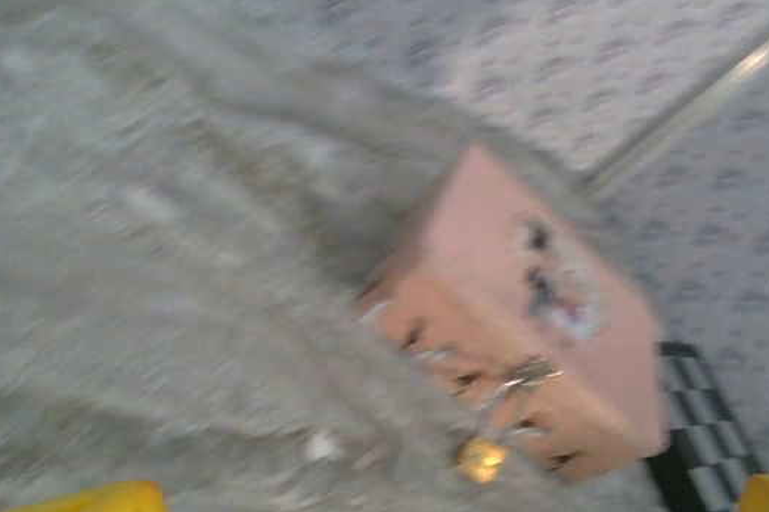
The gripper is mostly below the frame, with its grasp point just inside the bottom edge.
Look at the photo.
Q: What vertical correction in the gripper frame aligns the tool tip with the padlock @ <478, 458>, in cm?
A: 19.7 centimetres down.
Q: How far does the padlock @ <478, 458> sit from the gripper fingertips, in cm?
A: 30.8 centimetres.
